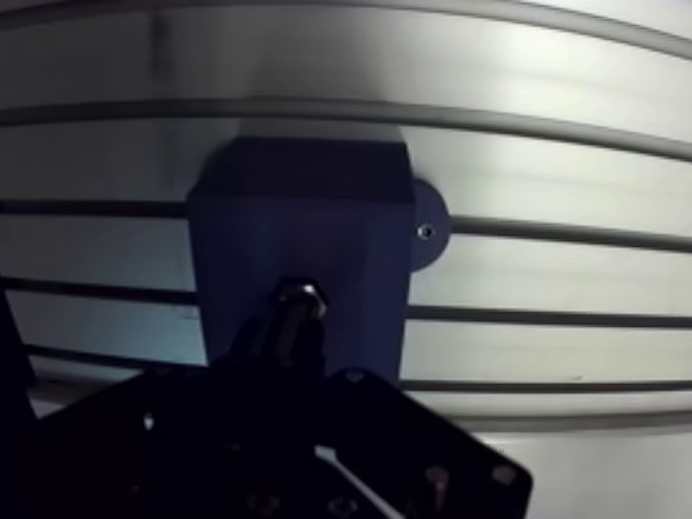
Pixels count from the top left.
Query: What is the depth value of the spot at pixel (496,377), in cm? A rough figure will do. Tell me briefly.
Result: The depth of the spot at pixel (496,377) is 29 centimetres.
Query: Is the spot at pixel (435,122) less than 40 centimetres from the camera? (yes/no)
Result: yes
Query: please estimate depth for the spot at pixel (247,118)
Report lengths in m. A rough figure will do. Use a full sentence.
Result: The distance between the lens and the spot at pixel (247,118) is 0.22 metres.
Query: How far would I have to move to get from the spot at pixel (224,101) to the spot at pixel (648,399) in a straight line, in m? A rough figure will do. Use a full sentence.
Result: The spot at pixel (648,399) lies at a distance from the spot at pixel (224,101) of about 0.30 metres.
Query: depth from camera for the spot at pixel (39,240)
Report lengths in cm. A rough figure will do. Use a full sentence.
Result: The distance from the camera to the spot at pixel (39,240) is 26 centimetres.
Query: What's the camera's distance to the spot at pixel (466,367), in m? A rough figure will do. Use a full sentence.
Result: The distance from the camera to the spot at pixel (466,367) is 0.28 metres.
